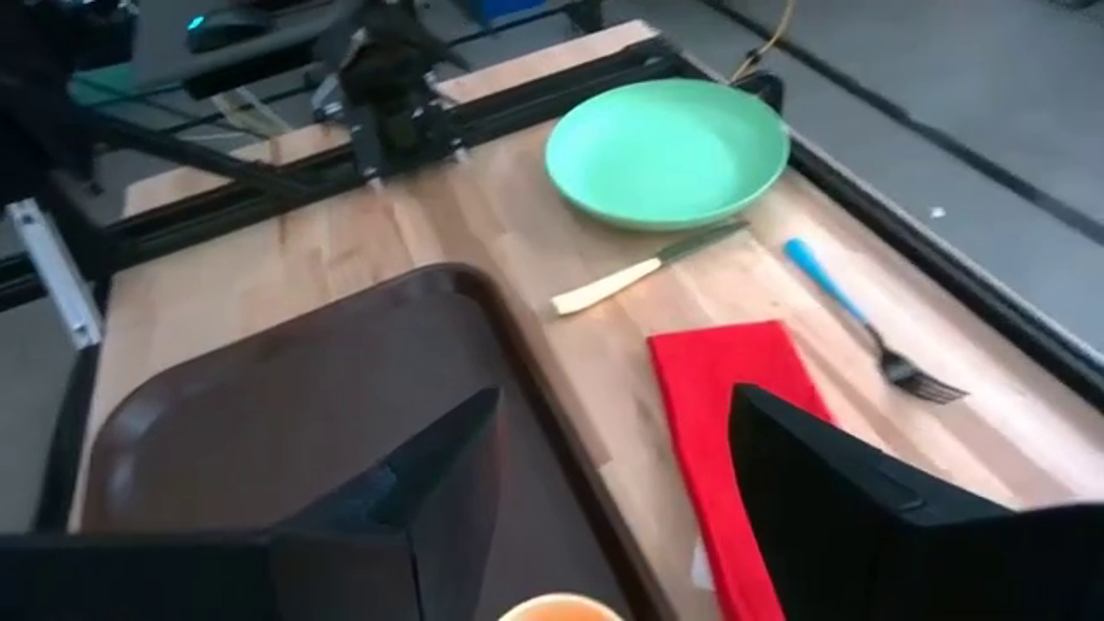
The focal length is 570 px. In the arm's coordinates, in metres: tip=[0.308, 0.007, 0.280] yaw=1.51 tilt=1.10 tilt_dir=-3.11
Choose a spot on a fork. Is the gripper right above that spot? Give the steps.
Fork: at (903, 373)
Spot straight below the gripper: below the image
Gap right in the image ≈ 0.197 m
Gap up in the image ≈ 0.190 m
Image right, in the arm's axes = (cos(yaw), sin(yaw)) = (cos(1.51), sin(1.51)) = (0.061, 0.998)
Image up, in the arm's axes = (-sin(yaw), cos(yaw)) = (-0.998, 0.061)
Move = gap right · image right + gap up · image up = 0.197 · (0.061, 0.998) + 0.190 · (-0.998, 0.061) = (-0.178, 0.208) m
New position = tip + move = (0.308, 0.007) + (-0.178, 0.208) = (0.130, 0.215) m
Distance to move = √((-0.178)² + 0.208²) = 0.274 m
Lined up (within 0.02 m)? 0.274 ≥ 0.02, so no
